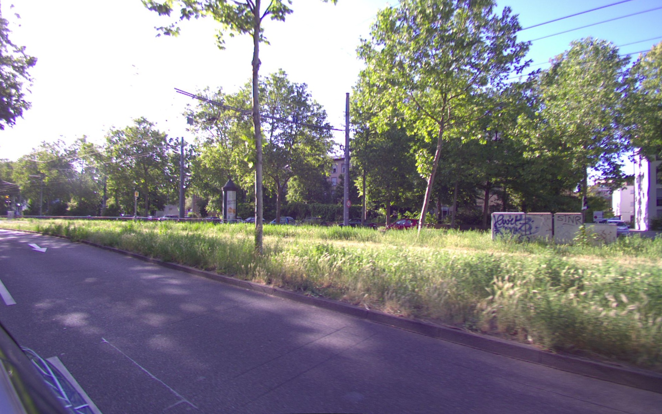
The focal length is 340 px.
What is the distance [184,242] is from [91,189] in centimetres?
7661

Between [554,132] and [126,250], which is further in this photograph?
[554,132]

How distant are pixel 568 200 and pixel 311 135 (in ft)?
89.4

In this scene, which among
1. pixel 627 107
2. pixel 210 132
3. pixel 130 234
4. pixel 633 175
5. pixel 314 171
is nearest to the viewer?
pixel 130 234

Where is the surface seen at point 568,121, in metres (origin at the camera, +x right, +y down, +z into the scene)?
(13.30, -4.48, 18.90)

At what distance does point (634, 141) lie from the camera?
57.7 feet

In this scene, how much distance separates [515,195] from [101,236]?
3826 centimetres

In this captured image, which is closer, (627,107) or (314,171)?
(627,107)

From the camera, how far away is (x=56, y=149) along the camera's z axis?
73030mm

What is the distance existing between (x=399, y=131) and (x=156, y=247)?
23.0 m

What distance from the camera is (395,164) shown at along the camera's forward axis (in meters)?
32.6

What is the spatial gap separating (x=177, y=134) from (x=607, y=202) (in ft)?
162

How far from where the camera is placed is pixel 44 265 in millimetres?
7677

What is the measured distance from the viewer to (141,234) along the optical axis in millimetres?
11745

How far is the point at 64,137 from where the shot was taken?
74.3 metres

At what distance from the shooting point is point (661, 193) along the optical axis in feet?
148

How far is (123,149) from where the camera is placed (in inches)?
2088

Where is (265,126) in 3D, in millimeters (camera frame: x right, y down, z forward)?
(-1507, -1936, 8590)

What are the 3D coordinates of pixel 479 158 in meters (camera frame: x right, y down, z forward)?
(11.11, -3.32, 24.91)

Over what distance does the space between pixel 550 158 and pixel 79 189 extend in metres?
80.8

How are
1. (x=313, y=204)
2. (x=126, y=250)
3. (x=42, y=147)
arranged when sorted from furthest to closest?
(x=42, y=147)
(x=313, y=204)
(x=126, y=250)

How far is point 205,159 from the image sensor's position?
4045cm

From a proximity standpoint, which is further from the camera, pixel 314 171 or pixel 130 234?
pixel 314 171
